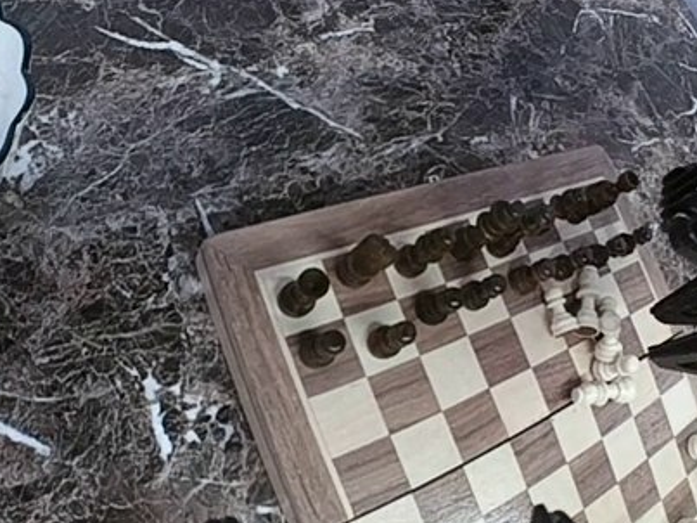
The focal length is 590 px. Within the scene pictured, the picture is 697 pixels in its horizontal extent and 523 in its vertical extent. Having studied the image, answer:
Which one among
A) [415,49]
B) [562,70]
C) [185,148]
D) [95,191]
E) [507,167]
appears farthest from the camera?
[562,70]

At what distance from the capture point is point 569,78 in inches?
17.36

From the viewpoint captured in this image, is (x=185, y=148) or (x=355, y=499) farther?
(x=185, y=148)

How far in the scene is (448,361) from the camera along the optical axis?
11.52 inches

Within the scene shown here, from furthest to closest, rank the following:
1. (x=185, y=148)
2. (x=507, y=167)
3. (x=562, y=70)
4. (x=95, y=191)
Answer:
1. (x=562, y=70)
2. (x=507, y=167)
3. (x=185, y=148)
4. (x=95, y=191)

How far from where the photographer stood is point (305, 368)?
26.6 centimetres

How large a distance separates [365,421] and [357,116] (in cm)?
18.1

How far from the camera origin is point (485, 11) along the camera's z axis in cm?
43.0

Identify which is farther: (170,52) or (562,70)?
(562,70)

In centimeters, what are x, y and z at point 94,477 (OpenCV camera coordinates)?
(-11.5, 9.8, 24.0)

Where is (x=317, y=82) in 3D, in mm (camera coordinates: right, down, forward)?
(-19, -108, 349)

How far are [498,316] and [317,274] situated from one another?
0.12 meters

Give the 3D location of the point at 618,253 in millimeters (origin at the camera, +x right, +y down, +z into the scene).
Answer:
(161, -3, 331)

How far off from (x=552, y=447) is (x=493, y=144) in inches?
7.85

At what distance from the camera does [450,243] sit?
0.880 feet

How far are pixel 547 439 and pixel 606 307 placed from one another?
9.0 cm

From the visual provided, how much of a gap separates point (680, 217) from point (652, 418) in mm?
206

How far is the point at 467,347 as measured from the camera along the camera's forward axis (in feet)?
0.98

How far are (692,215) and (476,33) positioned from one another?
0.940ft

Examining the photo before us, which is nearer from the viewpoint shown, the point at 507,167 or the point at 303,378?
the point at 303,378

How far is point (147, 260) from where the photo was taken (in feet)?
0.92

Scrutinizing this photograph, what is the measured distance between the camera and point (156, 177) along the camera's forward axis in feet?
0.97

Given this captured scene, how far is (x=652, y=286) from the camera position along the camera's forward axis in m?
0.36
